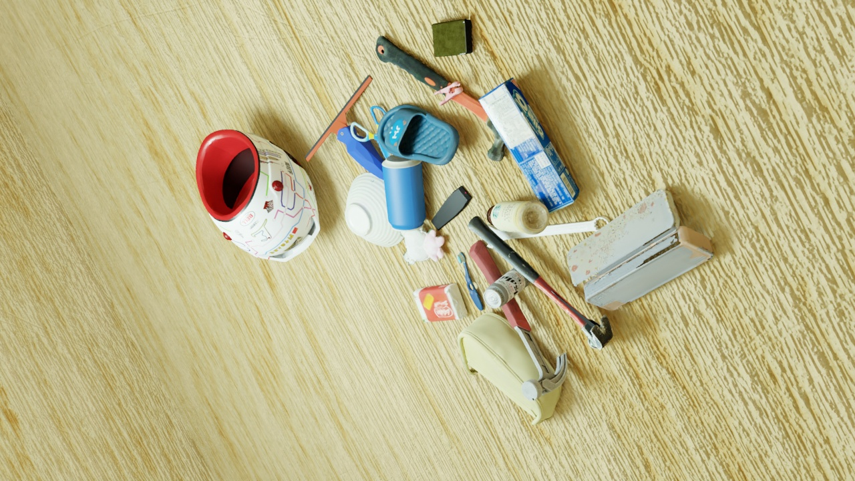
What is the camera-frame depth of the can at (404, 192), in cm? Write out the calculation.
Edge pixels: (400, 157), (407, 230)
True size across the line of sight ≈ 14.9 cm
Apparent size = √((407 - 400)² + (230 - 157)²) = 73 px
Focal length ≈ 610 px
Depth = focal length · true size / apparent size = 610 · 14.9 / 73 = 124.5 cm
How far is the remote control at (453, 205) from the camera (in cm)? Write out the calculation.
Edge pixels: (433, 225), (467, 190)
True size across the line of sight ≈ 9.8 cm
Apparent size = √((467 - 433)² + (225 - 190)²) = 49 px
Depth = focal length · true size / apparent size = 610 · 9.8 / 49 = 122.0 cm
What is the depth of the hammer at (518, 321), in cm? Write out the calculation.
Edge pixels: (480, 240), (539, 398)
True size across the line of sight ≈ 32.5 cm
Apparent size = √((539 - 480)² + (398 - 240)²) = 169 px
Depth = focal length · true size / apparent size = 610 · 32.5 / 169 = 117.3 cm
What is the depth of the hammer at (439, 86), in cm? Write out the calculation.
Edge pixels: (380, 36), (505, 149)
True size across the line of sight ≈ 30.9 cm
Apparent size = √((505 - 380)² + (149 - 36)²) = 169 px
Depth = focal length · true size / apparent size = 610 · 30.9 / 169 = 111.5 cm
